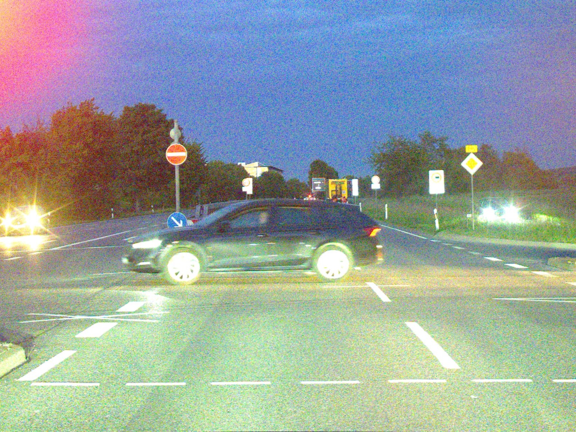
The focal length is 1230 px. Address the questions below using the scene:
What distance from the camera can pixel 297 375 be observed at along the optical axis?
1055 cm

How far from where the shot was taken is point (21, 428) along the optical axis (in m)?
8.13

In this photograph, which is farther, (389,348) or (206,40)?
(206,40)

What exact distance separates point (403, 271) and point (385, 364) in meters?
14.0

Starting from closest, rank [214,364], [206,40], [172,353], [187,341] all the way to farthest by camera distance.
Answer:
1. [214,364]
2. [172,353]
3. [187,341]
4. [206,40]

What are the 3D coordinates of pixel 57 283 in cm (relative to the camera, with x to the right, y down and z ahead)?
(-415, 122, 2225)

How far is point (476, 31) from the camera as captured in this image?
45.2 metres

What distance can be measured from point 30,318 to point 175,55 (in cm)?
2020

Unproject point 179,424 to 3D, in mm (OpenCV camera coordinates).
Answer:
(-735, 1398, 8329)

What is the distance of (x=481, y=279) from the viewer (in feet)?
74.6

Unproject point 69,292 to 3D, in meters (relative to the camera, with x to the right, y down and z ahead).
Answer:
(-3.52, 1.22, 19.89)

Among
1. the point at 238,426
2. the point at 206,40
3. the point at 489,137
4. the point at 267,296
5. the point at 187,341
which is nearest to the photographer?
the point at 238,426

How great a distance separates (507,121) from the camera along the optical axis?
45506 millimetres

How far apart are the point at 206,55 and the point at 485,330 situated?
22.0 metres

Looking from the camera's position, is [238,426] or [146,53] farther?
[146,53]

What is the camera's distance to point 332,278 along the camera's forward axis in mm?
22717

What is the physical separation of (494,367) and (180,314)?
5.89 meters

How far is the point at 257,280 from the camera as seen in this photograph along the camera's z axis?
73.4 feet

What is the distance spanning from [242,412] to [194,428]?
62 cm

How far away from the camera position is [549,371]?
10.8 metres

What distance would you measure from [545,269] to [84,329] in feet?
46.9

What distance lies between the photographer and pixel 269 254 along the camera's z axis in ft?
70.7

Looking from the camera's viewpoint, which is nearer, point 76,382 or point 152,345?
point 76,382
